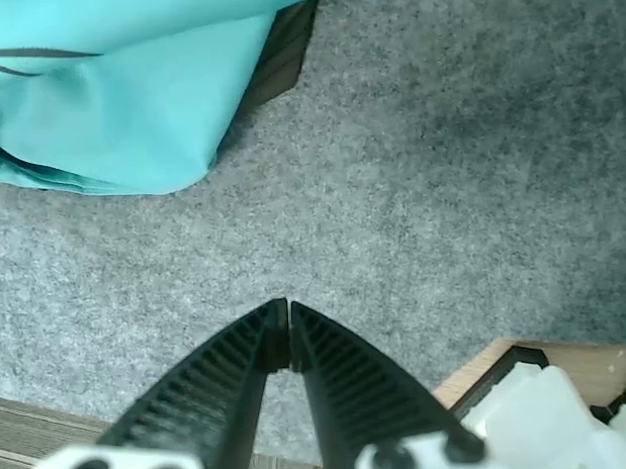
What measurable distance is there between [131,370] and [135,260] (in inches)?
2.46

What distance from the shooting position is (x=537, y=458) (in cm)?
14.5

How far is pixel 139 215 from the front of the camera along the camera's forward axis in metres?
0.223

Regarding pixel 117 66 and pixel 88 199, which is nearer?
pixel 117 66

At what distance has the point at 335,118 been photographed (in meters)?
0.194

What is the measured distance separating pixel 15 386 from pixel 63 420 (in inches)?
33.50

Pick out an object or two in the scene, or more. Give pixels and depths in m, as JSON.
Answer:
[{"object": "teal shirt", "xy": [123, 93], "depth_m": 0.167}]

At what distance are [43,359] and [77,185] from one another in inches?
4.32

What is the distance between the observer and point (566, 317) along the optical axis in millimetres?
196

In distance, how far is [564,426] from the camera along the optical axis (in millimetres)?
145

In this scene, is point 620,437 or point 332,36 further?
point 332,36

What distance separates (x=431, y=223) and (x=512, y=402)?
7.6 cm

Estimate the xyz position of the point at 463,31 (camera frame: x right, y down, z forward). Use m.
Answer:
(0.058, -0.078, 0.178)

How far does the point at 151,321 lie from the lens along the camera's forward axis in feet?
0.773

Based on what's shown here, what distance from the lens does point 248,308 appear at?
224 millimetres

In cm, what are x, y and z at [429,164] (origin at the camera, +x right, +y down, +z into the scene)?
(4.8, -2.9, 19.2)

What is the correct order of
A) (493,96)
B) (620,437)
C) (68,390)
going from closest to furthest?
1. (620,437)
2. (493,96)
3. (68,390)

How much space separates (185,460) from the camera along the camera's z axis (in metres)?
0.073
